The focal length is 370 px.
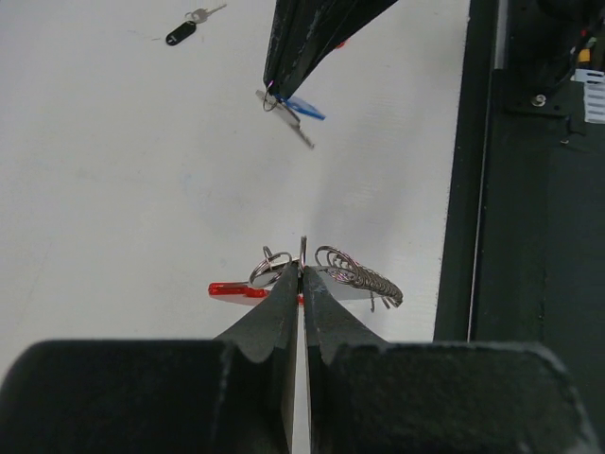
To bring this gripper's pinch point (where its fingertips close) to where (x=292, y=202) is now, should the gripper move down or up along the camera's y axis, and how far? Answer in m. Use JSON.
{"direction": "up", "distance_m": 0.051}

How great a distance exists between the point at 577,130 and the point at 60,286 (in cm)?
59.9

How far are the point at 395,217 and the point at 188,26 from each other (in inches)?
15.30

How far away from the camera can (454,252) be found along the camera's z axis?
384 millimetres

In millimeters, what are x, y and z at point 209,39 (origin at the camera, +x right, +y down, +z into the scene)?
(-130, -265, 504)

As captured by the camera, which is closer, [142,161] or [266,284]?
[266,284]

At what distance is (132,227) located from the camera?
42.9 cm

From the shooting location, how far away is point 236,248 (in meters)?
0.409

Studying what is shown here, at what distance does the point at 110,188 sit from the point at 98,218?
38mm

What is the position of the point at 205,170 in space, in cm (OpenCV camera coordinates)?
(-11.8, -7.4, 44.2)

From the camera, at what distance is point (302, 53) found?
15.3cm

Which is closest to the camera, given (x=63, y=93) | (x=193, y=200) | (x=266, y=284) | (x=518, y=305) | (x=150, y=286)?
(x=266, y=284)

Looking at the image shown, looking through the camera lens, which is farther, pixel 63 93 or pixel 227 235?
pixel 63 93

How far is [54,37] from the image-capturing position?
21.09 inches

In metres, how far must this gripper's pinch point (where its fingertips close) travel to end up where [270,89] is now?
0.085

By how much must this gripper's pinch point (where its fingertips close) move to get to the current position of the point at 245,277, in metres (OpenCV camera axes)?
(-0.062, 0.031, 0.248)

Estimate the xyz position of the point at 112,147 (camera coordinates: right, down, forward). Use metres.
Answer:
(-0.244, -0.109, 0.467)

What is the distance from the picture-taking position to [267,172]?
17.05 inches

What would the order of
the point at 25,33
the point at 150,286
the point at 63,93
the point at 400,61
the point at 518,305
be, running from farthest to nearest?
the point at 25,33 > the point at 63,93 > the point at 400,61 > the point at 150,286 > the point at 518,305

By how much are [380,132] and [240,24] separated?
0.839 feet

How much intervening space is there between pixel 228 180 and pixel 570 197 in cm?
37.0

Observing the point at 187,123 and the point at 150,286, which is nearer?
the point at 150,286

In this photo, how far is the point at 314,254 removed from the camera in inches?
15.63

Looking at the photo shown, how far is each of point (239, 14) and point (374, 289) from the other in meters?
0.474

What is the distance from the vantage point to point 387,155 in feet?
1.388

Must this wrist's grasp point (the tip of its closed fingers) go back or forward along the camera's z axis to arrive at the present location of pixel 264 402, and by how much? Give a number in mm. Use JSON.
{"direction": "back", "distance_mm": 97}

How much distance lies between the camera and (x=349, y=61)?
1.535ft
